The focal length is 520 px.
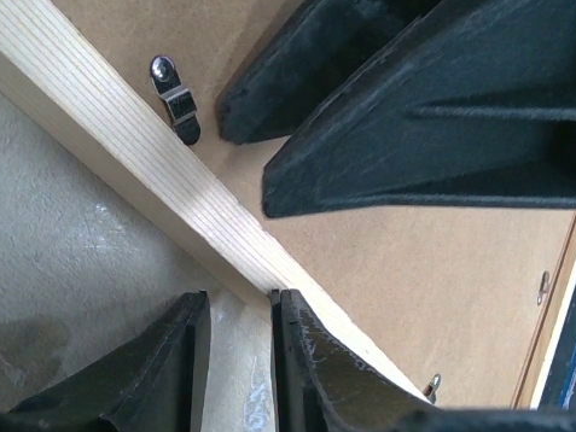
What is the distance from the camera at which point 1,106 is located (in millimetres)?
108

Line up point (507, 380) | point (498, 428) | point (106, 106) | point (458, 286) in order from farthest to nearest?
point (507, 380) → point (458, 286) → point (106, 106) → point (498, 428)

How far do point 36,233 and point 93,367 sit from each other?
0.139 ft

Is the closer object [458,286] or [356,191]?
[356,191]

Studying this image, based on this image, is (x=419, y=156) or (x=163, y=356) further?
(x=419, y=156)

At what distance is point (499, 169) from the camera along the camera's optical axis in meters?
0.128

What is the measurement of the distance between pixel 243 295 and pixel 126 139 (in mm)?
65

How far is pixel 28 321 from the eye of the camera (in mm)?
117

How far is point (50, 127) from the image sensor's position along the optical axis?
0.367 feet

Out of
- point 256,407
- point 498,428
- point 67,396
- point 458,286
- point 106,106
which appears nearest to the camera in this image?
point 498,428

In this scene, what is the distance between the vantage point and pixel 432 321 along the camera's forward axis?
24.3cm

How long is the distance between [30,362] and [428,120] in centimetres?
10.6

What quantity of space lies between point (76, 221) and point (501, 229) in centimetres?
23.4

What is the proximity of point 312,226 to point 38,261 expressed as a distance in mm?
88

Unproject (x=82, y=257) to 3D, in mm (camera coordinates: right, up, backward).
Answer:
(-50, -10, -125)

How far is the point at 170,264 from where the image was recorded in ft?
0.472

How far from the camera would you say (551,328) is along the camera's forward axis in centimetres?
35.9

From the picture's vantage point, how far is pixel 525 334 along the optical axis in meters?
0.335

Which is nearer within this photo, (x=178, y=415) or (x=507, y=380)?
(x=178, y=415)

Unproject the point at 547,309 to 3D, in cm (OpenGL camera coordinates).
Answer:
(17.7, -6.4, -35.9)

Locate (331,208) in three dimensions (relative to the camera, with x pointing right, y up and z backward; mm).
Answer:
(10, 2, -118)

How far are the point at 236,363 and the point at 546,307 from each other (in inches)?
10.65

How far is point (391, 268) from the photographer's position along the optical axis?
0.697ft
